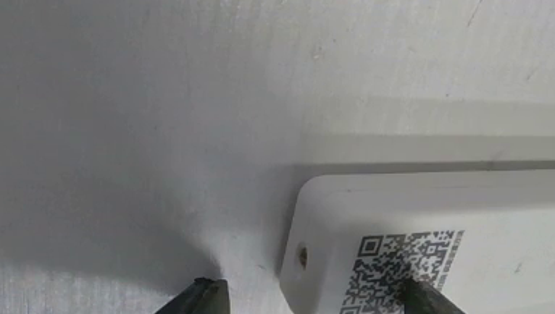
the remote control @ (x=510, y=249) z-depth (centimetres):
15.2
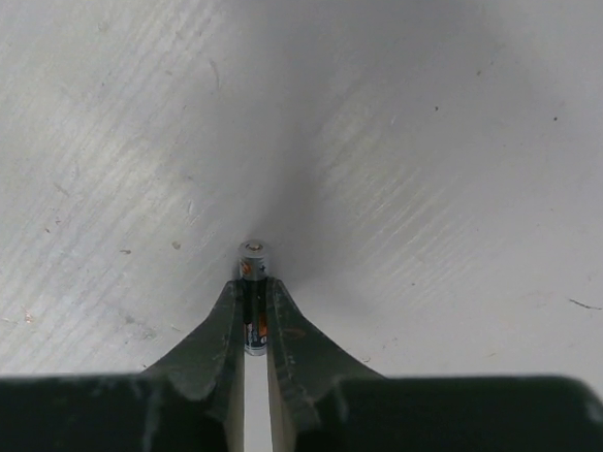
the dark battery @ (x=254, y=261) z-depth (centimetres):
14.6
